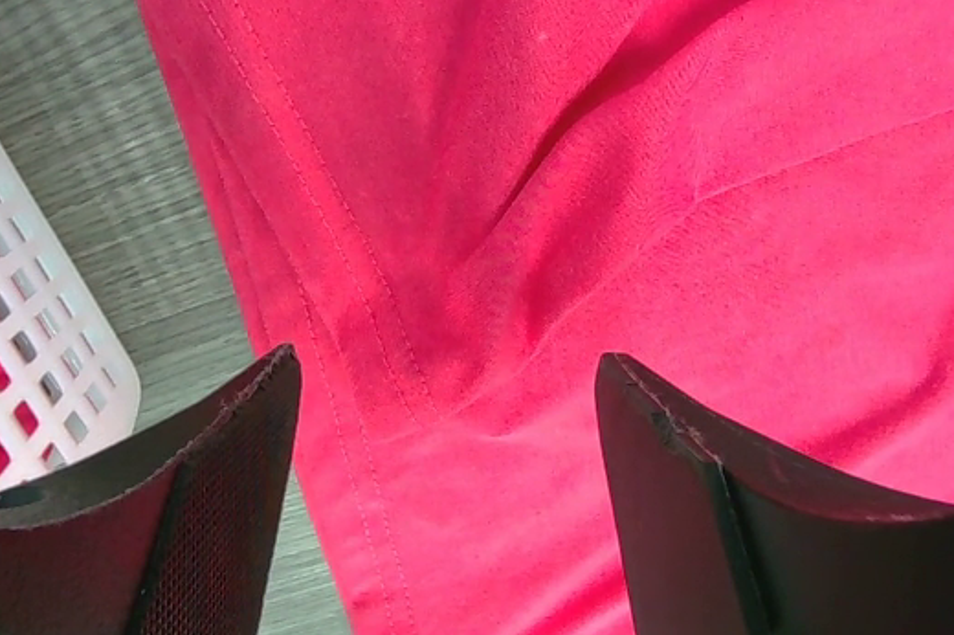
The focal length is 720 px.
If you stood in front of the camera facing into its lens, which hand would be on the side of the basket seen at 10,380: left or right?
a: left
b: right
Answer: b
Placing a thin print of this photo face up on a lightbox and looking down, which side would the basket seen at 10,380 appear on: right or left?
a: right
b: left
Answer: b
